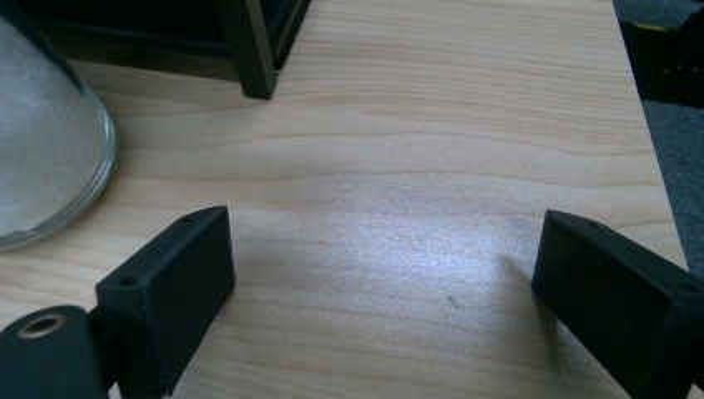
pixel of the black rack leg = 248,50
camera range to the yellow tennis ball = Not in the image.
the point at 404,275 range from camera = 7 cm.
